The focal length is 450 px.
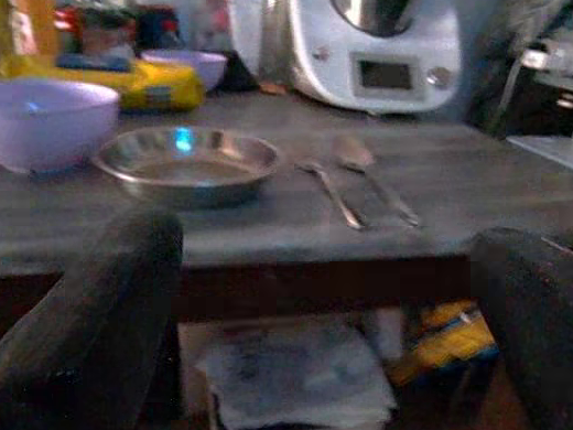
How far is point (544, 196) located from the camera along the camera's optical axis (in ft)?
1.511

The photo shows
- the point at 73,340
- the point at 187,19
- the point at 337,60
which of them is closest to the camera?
the point at 73,340

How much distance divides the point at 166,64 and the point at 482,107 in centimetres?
72.0

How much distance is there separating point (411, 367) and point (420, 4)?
2.322 feet

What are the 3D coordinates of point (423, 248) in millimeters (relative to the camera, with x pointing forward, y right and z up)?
(352, 109, -26)

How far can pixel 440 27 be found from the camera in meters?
0.762

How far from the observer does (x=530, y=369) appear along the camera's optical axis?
0.076m

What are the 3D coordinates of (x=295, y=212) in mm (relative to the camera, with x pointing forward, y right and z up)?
(376, 8, 3)

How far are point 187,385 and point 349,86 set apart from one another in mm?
637

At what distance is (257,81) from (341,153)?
0.419 m

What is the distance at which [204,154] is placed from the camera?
442mm

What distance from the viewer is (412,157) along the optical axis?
0.543m

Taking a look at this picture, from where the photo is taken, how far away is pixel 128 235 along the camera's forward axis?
84mm

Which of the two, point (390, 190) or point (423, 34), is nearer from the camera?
point (390, 190)

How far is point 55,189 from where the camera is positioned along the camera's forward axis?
1.244ft

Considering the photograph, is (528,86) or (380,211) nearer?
(380,211)

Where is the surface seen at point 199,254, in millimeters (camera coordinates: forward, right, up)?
(317, -61, -27)

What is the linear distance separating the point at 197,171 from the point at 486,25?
0.861 m

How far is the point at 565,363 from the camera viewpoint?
6.7 cm

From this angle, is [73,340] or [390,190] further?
[390,190]

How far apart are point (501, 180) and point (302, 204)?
254 millimetres

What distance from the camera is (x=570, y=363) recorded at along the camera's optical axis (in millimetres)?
66

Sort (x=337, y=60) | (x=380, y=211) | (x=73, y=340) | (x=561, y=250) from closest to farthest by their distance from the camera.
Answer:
1. (x=73, y=340)
2. (x=561, y=250)
3. (x=380, y=211)
4. (x=337, y=60)
